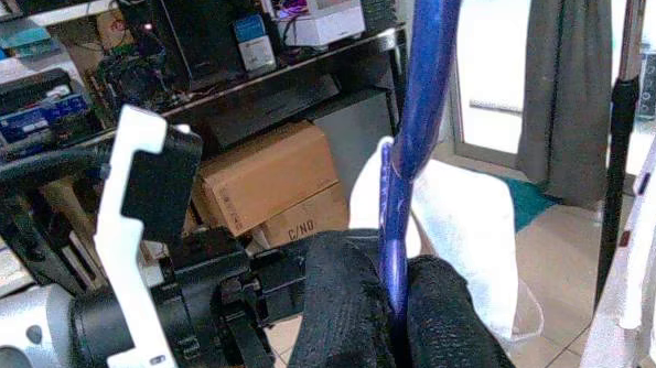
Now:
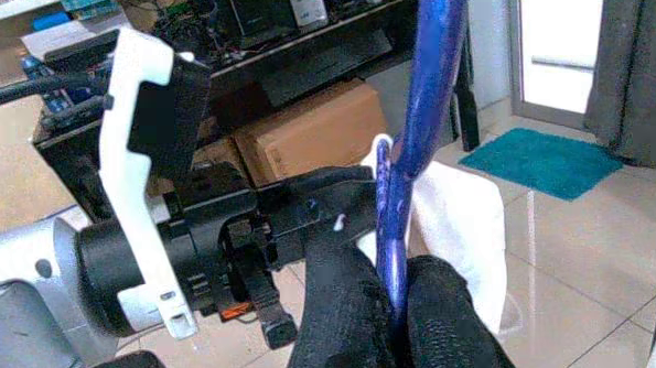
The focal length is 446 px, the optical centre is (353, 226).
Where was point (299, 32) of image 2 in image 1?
[247, 76]
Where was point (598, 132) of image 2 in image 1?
[529, 171]
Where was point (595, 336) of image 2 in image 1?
[537, 365]
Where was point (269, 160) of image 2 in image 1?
[217, 199]
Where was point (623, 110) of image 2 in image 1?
[551, 152]
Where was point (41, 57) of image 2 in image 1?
out of view
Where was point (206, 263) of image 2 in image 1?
moved
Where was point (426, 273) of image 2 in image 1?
on the gripper
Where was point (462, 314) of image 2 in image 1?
on the gripper
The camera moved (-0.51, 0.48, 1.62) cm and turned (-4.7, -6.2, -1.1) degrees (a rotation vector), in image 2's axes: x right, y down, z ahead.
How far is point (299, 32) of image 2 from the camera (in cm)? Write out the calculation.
Same point in image 1: (247, 76)
Lens distortion: small
With the camera's turn undone = (247, 76) rotated by (4.7, 6.2, 1.1) degrees = (298, 36)
Shift in y = 36 - 32 = 4 px, too small to triangulate
Depth by eye ~ 135.4 cm
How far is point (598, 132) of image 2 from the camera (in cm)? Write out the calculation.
Same point in image 1: (529, 171)
Lens distortion: small
With the camera's turn undone = (529, 171) rotated by (4.7, 6.2, 1.1) degrees = (592, 134)
Shift in x = 592 - 598 = -6 px, too small to triangulate
Depth by eye ~ 134.2 cm
